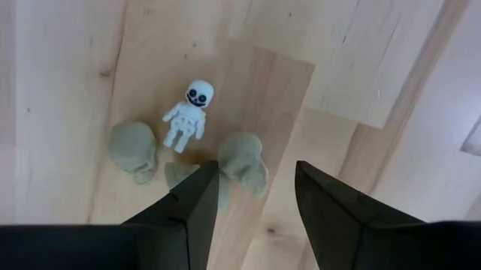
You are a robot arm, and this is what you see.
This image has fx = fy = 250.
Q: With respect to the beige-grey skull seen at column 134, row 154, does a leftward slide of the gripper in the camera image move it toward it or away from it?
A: Toward it.
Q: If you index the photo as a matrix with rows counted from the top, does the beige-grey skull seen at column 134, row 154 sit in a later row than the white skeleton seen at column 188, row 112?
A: Yes.
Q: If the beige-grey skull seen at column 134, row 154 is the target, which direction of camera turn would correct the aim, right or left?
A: Left.
